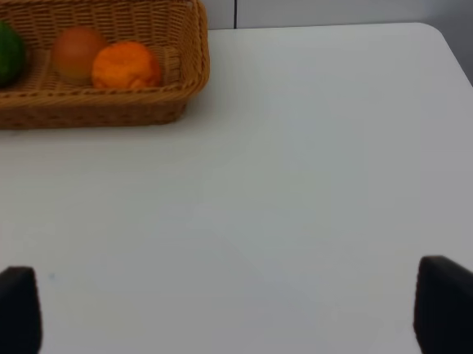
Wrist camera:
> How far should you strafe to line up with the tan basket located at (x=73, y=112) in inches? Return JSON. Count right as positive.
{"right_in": -5.6}
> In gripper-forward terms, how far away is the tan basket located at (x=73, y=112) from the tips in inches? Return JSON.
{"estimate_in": 15.3}
